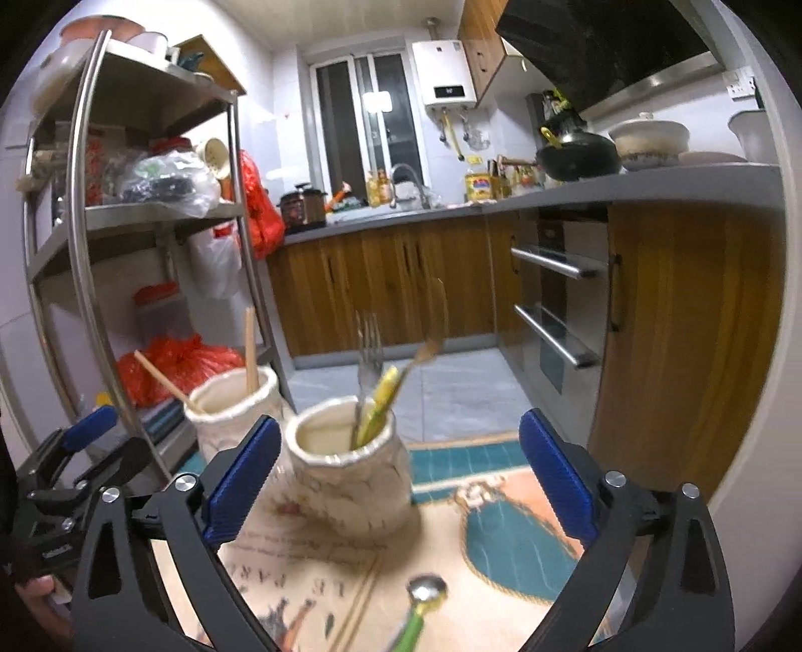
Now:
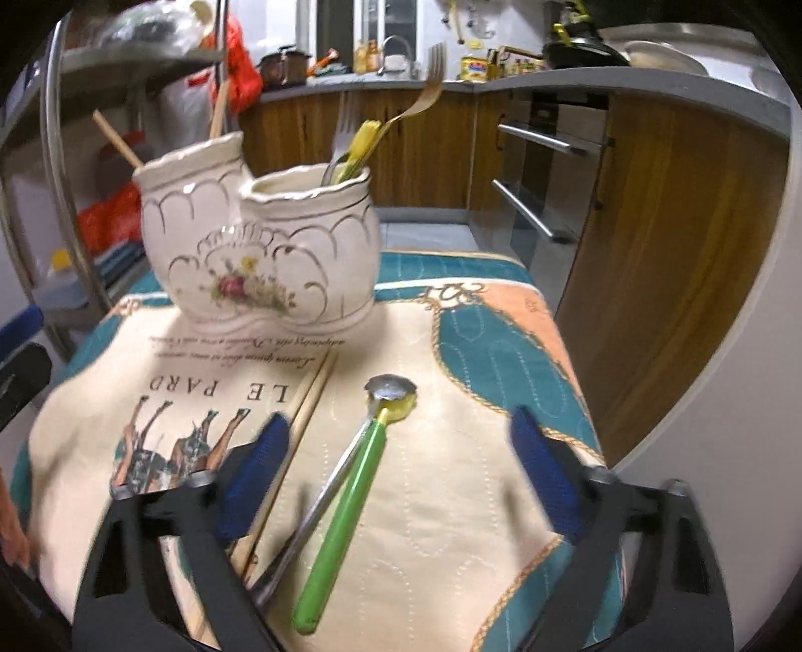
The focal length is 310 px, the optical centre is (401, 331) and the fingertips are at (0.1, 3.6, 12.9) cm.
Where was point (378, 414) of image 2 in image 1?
[417, 607]
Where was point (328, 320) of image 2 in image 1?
[373, 532]
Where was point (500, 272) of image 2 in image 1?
[520, 459]
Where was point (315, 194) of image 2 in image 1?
[351, 460]
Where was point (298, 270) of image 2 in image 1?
[345, 508]
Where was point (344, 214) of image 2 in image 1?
[375, 467]
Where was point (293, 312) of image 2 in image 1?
[343, 531]
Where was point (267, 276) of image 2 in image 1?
[319, 509]
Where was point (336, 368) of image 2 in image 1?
[382, 570]
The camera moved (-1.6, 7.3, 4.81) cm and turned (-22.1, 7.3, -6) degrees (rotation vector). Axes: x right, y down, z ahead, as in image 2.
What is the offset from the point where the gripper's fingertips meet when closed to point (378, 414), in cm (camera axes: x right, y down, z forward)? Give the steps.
Same point in image 1: (417, 607)
Lens distortion: too large to triangulate
Estimated depth ~ 15.7 cm
Right of the camera = (x - centre x) * depth / focal length = (378 - 401) * 15.7 / 310 = -1.2 cm
Down from the camera = (y - centre y) * depth / focal length = (414 - 331) * 15.7 / 310 = 4.2 cm
From the fingertips = (right, down, depth) - fingertips = (-1.2, 4.2, 15.7) - (0.1, 3.6, 12.9) = (-1.3, 0.6, 2.8) cm
Would closing now pinch that exact spot? no
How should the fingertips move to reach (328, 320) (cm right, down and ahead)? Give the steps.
Same point in image 1: (373, 532)
Lens distortion: too large to triangulate
Estimated depth ~ 19.5 cm
Right of the camera = (x - centre x) * depth / focal length = (328 - 401) * 19.5 / 310 = -4.6 cm
Down from the camera = (y - centre y) * depth / focal length = (320 - 331) * 19.5 / 310 = -0.7 cm
From the fingertips = (right, down, depth) - fingertips = (-4.6, -0.7, 19.5) - (0.1, 3.6, 12.9) = (-4.7, -4.3, 6.6) cm
Would closing now pinch that exact spot? no
